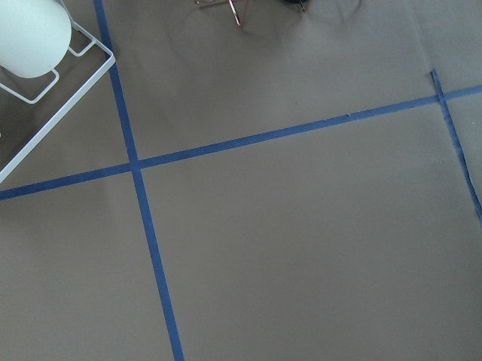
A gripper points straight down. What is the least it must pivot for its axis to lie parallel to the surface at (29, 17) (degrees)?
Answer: ~26°.
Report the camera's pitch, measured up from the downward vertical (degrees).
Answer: ~11°.
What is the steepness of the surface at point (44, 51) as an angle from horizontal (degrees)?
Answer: ~68°.
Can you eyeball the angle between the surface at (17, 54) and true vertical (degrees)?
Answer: ~13°.
